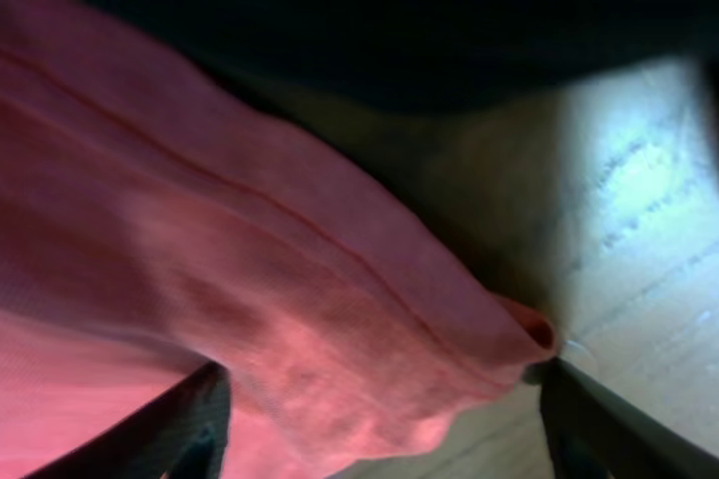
**Question:** Need the left-right offset of the black garment at pixel (x=417, y=55) wrt the fingertips. Answer in millimetres. Number only. Use signs: + is right.
**Answer:** +5

**Question:** Find the gripper-frame vertical offset from the pointing axis to the black garment at pixel (x=417, y=55). Answer in millimetres. Number only. Count down as positive.
**Answer:** -69

